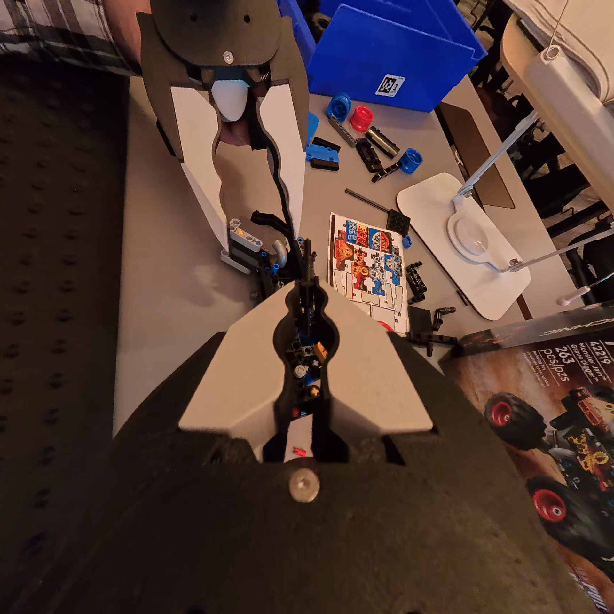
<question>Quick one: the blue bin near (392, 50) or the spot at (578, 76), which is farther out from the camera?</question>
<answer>The blue bin near (392, 50) is the more distant one.</answer>
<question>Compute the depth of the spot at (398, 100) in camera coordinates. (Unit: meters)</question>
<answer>Depth: 0.442 m.</answer>
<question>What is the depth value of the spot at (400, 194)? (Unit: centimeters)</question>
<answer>The camera is 37.3 cm from the spot at (400, 194).</answer>
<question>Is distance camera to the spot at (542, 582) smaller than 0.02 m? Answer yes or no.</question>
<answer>No</answer>
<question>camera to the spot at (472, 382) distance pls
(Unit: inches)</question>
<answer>10.4 in.</answer>
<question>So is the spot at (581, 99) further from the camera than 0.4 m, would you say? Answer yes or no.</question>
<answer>No</answer>
